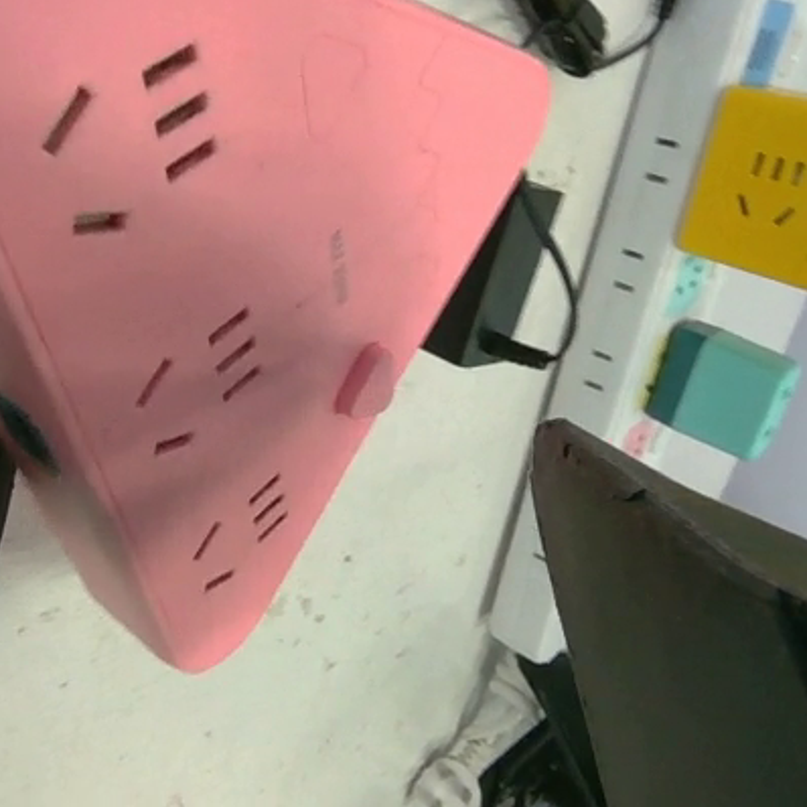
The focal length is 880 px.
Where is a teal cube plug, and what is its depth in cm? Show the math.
Position in the image: (722, 390)
Edge pixels: (699, 440), (741, 339)
Size in the image = sqrt((741 - 699)^2 + (440 - 339)^2) = 109 px
True size: about 4.3 cm
Depth = focal length * true size / size in the image = 880 * 4.3 / 109 = 34.7 cm
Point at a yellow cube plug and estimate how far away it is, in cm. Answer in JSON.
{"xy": [801, 189], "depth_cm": 29.3}
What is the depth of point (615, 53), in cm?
29.4
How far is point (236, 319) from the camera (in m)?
0.129
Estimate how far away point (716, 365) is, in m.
0.342
